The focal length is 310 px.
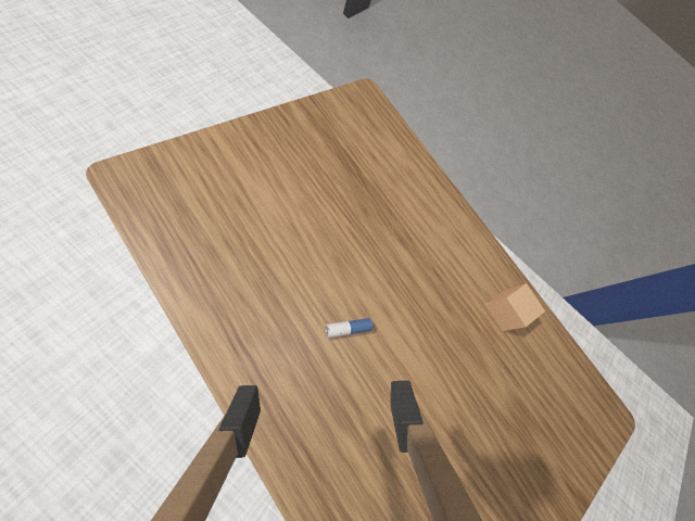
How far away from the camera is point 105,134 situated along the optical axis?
34.7 centimetres

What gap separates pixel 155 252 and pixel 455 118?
75.48 inches

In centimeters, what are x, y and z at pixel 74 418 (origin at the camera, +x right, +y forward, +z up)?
(-22.6, 26.0, -13.1)

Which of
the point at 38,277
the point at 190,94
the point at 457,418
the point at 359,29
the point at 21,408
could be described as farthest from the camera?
the point at 359,29

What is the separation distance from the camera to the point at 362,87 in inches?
18.82

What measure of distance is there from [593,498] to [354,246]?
1.301 ft

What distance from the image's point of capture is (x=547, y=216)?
1.777m

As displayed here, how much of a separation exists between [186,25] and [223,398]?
47.9cm

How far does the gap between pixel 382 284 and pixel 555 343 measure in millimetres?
250

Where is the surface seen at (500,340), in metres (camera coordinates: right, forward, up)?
(0.192, 0.395, -0.100)

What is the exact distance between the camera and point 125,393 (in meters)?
0.275

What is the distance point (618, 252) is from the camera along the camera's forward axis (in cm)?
183.9

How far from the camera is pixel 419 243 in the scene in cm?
41.1

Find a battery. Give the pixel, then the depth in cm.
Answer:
(349, 328), 33.3 cm

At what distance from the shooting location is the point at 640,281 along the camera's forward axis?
125.9cm

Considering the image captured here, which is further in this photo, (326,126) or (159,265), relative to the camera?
(326,126)

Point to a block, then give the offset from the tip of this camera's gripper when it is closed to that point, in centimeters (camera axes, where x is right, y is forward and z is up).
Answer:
(515, 307), offset (20.7, 23.4, 0.3)

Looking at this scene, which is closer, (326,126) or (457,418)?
(457,418)

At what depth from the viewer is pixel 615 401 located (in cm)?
41.2
